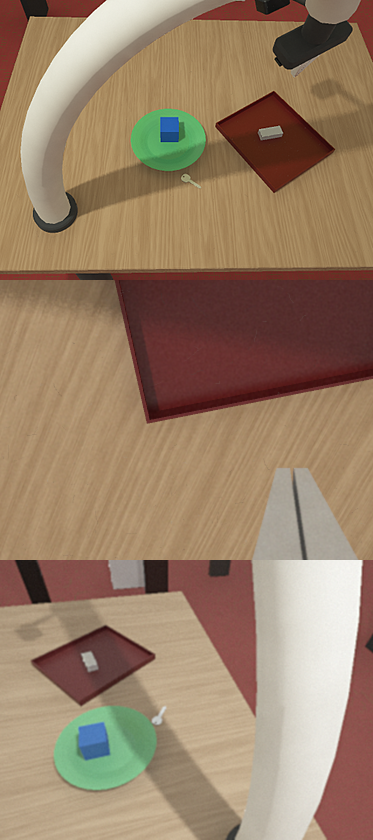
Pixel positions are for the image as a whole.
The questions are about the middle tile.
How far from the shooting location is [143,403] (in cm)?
40.0

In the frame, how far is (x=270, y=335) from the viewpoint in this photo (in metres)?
0.405

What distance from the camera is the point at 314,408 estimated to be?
434mm

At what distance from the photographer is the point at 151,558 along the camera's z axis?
1.547 feet

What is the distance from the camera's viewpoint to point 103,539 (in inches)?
18.09

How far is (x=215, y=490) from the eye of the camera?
0.453m

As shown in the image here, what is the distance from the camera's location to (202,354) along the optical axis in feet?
1.330

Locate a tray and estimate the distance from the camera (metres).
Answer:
(256,296), 0.393 metres
